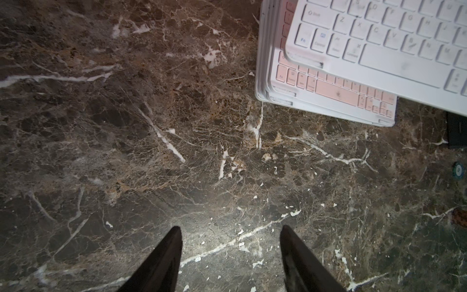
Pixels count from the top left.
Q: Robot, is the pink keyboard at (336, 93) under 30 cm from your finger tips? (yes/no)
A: yes
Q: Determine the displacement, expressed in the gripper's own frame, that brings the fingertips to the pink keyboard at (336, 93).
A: right 15.6 cm, up 3.9 cm, forward 18.3 cm
